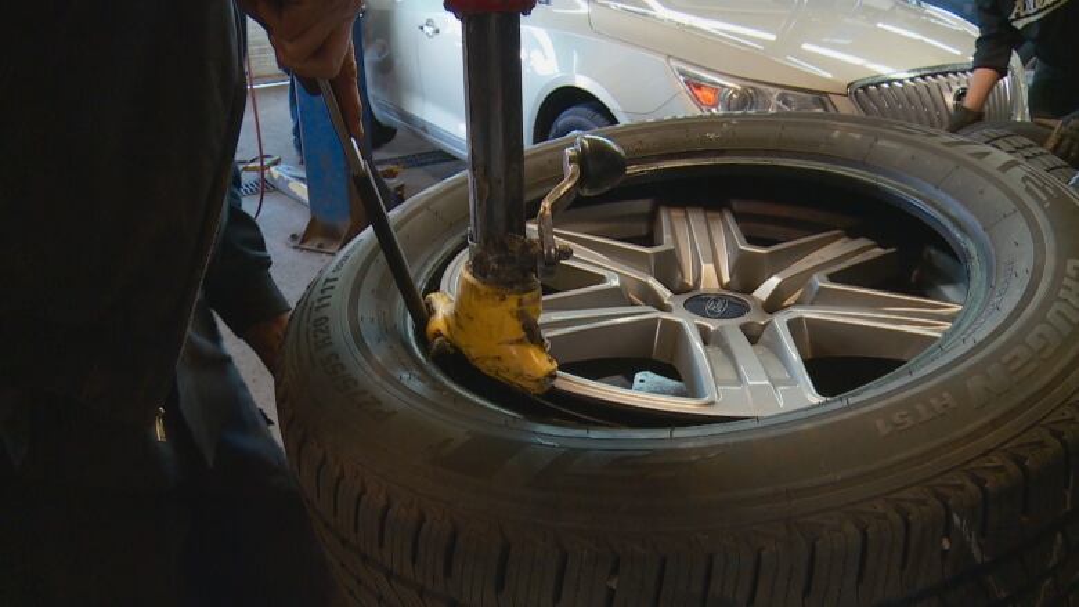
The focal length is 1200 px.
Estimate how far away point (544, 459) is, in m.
0.904
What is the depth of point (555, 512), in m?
0.877
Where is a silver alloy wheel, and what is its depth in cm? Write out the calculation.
Position in the image: (720, 309)
Opposite edges: (441, 284), (952, 321)
Apparent span = √((952 - 441)² + (321 - 284)²) = 512 px
Real span ≈ 55.3 cm
Distance from the camera = focal length · real span / apparent span = 1200 · 55.3 / 512 = 129.6 cm
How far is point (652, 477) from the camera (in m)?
0.881
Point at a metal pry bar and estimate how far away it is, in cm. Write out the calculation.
Position in the image: (376, 209)
Opposite edges: (324, 82), (423, 328)
Apparent span = √((423 - 324)² + (328 - 82)²) = 265 px
Real span ≈ 23.1 cm
Distance from the camera = focal length · real span / apparent span = 1200 · 23.1 / 265 = 104.6 cm
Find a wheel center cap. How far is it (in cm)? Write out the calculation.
Position in the image: (717, 306)
Opposite edges: (682, 304), (750, 309)
Apparent span = √((750 - 682)² + (309 - 304)²) = 68 px
Real span ≈ 7.5 cm
Distance from the camera = focal length · real span / apparent span = 1200 · 7.5 / 68 = 132.4 cm
